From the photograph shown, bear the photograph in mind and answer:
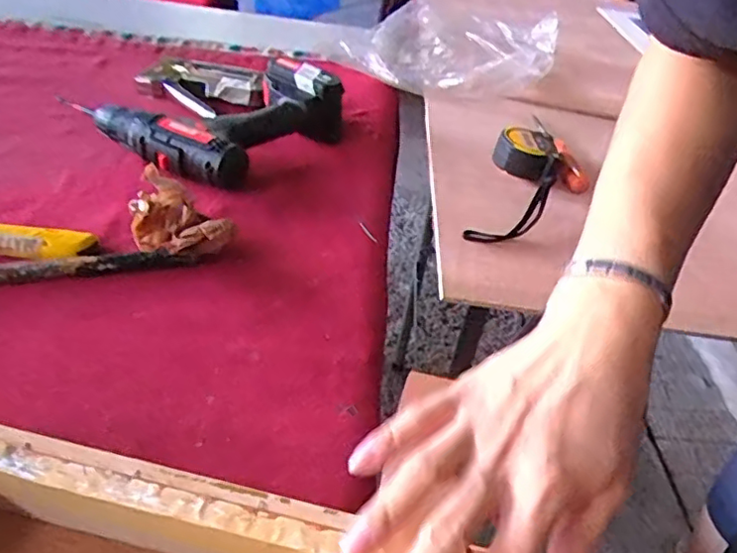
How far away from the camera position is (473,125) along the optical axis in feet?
2.537

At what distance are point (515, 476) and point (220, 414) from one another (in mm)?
215

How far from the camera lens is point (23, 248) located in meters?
0.512

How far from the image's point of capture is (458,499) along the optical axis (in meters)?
0.277

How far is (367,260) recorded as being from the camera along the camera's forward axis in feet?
1.877

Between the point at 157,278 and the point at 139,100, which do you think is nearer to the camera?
the point at 157,278

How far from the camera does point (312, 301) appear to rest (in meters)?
0.518

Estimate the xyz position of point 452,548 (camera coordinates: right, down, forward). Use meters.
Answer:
(0.035, 0.115, 0.267)

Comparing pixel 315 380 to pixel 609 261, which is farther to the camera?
pixel 315 380

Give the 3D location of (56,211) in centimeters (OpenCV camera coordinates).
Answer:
(-30.3, -6.3, 61.4)

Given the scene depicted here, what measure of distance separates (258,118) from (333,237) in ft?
0.581

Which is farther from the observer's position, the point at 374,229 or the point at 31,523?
the point at 374,229

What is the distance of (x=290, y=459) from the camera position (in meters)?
0.400

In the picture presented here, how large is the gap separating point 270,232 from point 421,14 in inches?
25.50

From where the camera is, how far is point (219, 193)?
0.619m

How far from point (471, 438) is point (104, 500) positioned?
18.4 centimetres

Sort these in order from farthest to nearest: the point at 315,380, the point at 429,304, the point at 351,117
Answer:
the point at 429,304 → the point at 351,117 → the point at 315,380

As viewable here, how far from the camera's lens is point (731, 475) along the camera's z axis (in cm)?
53.3

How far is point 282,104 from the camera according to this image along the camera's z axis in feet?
2.279

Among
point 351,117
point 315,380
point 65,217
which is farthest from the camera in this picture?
point 351,117

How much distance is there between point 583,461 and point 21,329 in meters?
0.387

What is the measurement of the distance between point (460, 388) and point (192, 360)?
214 mm

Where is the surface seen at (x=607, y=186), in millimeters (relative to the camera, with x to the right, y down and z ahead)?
(141, -53, 373)
